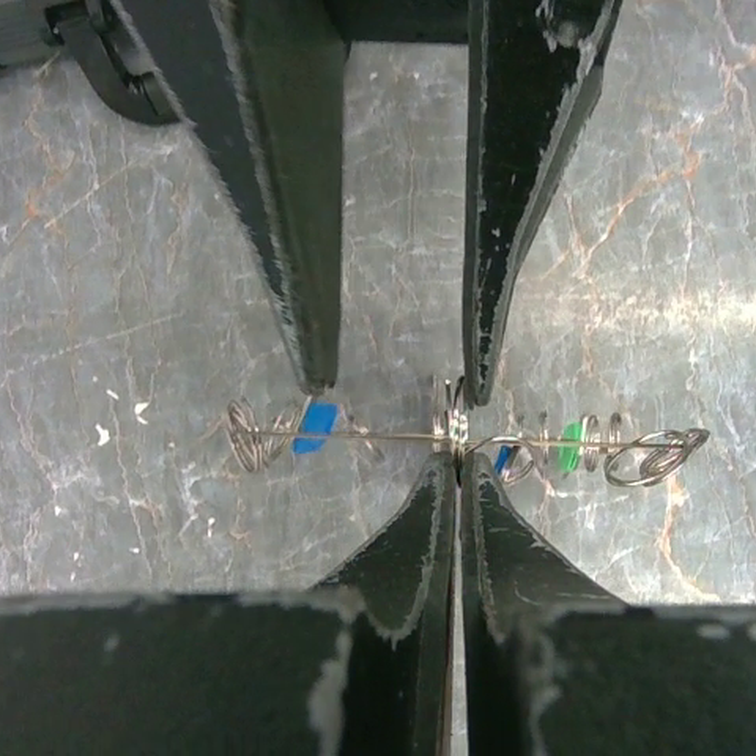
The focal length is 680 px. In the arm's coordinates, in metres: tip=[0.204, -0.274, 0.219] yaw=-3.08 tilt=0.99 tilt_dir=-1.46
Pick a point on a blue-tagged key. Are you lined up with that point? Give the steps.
Blue-tagged key: pixel (320, 416)
Going straight down, the gripper lands at: (490, 458)
Gap right in the image ≈ -0.090 m
Gap up in the image ≈ 0.023 m
Image right, in the arm's axes = (cos(yaw), sin(yaw)) = (cos(-3.08), sin(-3.08)) = (-0.998, -0.062)
Image up, in the arm's axes = (-sin(yaw), cos(yaw)) = (0.062, -0.998)
Move = gap right × image right + gap up × image up = -0.090 × (-0.998, -0.062) + 0.023 × (0.062, -0.998) = (0.091, -0.017) m
Target = tip + move = (0.204, -0.274) + (0.091, -0.017) = (0.295, -0.291) m
Length of the move = √(0.091² + (-0.017)²) = 0.093 m
Lined up (within 0.02 m)? 0.093 ≥ 0.02, so no
